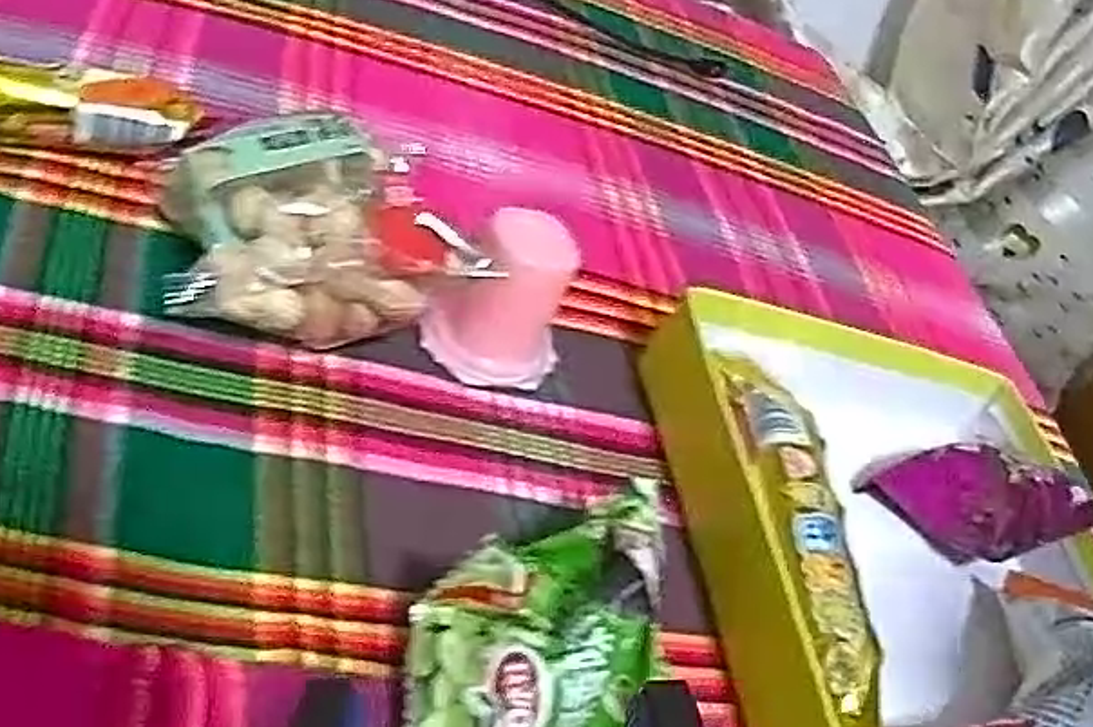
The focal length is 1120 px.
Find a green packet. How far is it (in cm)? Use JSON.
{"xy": [529, 659], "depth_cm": 22.1}
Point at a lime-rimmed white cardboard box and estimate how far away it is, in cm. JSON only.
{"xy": [880, 398], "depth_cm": 38.0}
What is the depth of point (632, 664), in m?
0.23
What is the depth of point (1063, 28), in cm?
76.9
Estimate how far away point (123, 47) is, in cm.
36.5
